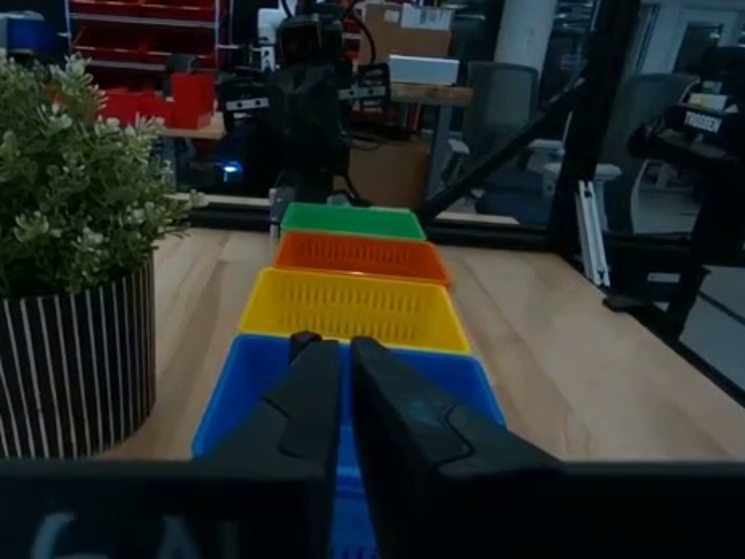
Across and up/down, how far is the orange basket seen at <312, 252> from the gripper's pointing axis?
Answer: left by 0.4 cm, down by 9.5 cm
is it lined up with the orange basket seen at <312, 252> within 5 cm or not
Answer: no
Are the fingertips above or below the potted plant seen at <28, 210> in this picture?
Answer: below
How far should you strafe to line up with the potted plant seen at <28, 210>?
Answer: left by 14.9 cm
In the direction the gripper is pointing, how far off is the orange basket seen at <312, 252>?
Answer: 38.0 cm
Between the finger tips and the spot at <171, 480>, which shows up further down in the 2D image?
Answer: the spot at <171, 480>
